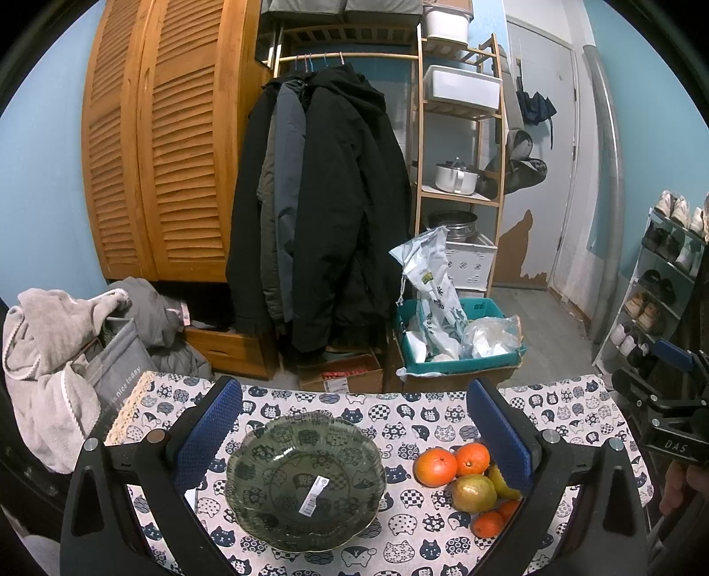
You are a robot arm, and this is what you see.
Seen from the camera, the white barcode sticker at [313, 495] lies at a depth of 13.5 in.
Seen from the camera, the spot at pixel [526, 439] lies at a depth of 2.5 in.
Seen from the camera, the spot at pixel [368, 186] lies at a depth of 24.9 in.
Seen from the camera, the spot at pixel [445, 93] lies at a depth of 23.3 in.
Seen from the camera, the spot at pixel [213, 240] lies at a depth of 28.4 in.
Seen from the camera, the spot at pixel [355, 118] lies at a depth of 22.3 in.
